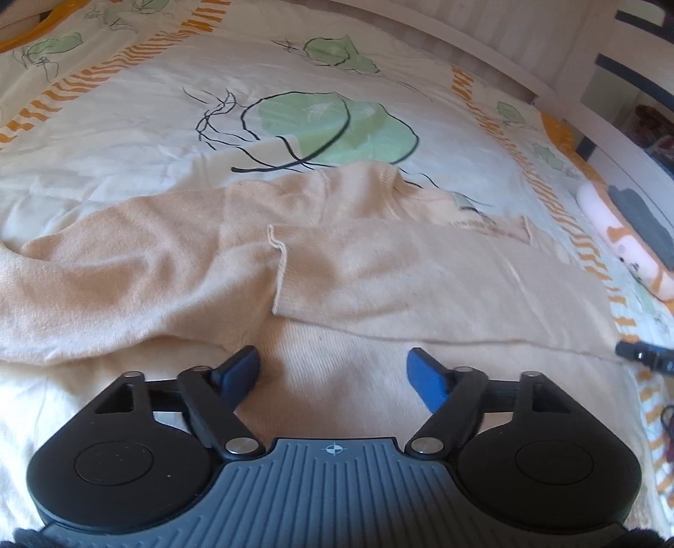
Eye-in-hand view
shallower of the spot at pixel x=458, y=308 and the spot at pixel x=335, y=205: the spot at pixel x=458, y=308
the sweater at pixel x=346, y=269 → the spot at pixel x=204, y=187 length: 13 cm
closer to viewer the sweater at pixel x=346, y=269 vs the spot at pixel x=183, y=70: the sweater at pixel x=346, y=269
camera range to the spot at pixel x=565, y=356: 20 cm
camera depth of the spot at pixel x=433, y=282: 21 cm
